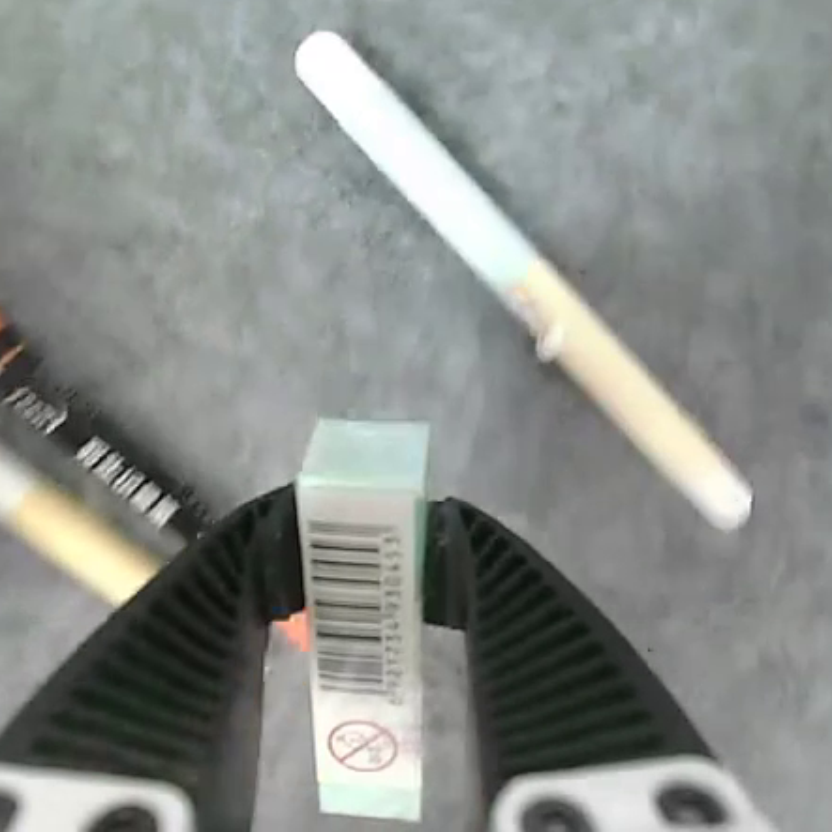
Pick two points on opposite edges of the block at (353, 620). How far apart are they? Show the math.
Real span ≈ 1.7 cm
Opposite edges: (308, 620), (421, 622)
Span in the image = √((421 − 308)² + (622 − 620)²) = 113 px
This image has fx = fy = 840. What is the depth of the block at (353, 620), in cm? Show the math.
Depth = focal length × real span ÷ span in the image = 840 × 1.7 ÷ 113 = 12.6 cm
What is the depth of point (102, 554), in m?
0.184
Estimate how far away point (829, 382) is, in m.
0.202
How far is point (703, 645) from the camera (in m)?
0.217
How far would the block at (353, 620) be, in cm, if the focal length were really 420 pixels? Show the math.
Depth = focal length × real span ÷ span in the image = 420 × 1.7 ÷ 113 = 6.3 cm
